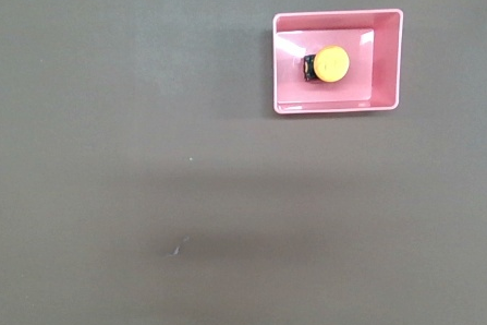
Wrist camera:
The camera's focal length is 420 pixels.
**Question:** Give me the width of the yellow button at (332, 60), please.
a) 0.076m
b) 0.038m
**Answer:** b

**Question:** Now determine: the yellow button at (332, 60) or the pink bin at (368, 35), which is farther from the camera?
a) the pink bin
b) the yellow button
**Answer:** a

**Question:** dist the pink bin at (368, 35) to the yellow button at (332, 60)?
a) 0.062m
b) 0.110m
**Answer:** b

